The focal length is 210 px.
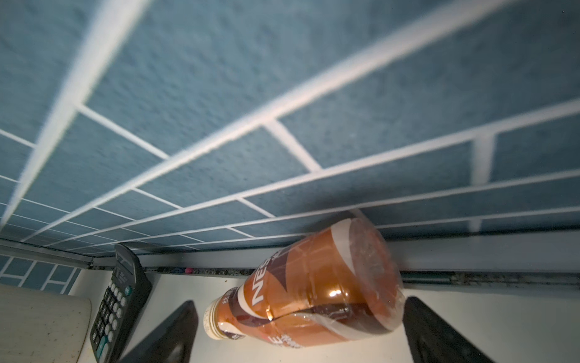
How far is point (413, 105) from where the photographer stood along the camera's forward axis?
0.208 feet

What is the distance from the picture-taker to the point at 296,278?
0.112 m

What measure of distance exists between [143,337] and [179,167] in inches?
11.69

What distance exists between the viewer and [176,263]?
348 mm

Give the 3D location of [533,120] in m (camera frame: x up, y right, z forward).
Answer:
(0.017, 0.074, 0.061)

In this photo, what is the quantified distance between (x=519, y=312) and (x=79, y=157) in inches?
9.71

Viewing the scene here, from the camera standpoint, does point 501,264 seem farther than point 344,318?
Yes

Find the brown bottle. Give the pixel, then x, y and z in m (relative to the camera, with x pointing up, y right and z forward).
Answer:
[310, 298], at (-0.055, 0.011, 0.103)

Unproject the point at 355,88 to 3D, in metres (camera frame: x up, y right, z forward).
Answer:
(0.025, 0.019, 0.062)

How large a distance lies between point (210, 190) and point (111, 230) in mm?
253

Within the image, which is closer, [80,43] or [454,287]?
[80,43]

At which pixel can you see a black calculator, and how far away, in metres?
(120, 301), 0.316 metres

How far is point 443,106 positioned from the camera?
0.204 feet

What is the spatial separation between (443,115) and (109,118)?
123 millimetres

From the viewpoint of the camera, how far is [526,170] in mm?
79

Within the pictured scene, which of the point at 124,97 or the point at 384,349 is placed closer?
the point at 124,97

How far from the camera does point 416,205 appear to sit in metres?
0.114

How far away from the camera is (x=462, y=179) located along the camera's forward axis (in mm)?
89

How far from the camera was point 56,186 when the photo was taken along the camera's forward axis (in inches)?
6.68
